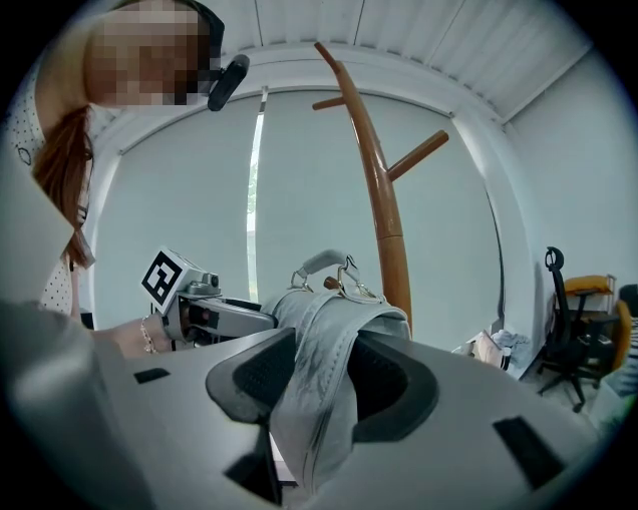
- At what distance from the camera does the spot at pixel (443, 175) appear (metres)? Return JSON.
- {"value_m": 0.781}
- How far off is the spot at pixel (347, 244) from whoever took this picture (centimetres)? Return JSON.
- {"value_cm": 66.5}
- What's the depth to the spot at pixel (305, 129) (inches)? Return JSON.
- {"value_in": 28.9}
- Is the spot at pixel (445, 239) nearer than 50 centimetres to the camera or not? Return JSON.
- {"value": false}
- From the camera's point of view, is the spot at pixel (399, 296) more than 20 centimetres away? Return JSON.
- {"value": false}
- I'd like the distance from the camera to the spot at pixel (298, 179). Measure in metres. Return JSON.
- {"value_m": 0.688}
